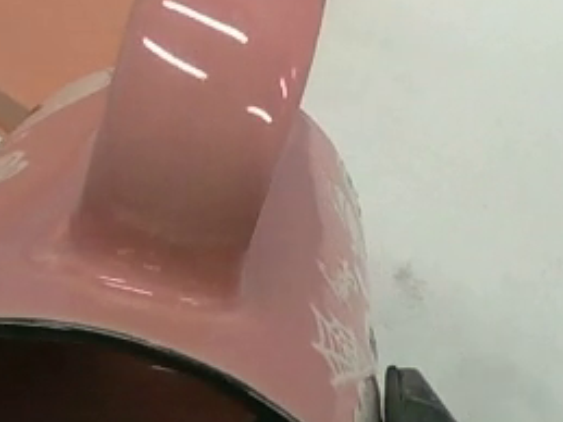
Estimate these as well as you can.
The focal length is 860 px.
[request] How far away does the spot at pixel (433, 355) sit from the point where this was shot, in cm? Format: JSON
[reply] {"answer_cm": 41.9}
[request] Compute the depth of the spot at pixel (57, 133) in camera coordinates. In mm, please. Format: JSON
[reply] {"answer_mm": 134}
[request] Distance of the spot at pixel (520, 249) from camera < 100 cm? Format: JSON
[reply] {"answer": true}
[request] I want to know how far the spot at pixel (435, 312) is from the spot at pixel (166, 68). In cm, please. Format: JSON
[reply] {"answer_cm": 35.3}
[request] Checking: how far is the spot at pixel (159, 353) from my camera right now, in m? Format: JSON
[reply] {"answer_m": 0.096}
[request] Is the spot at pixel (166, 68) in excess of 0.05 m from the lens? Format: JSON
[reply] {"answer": true}
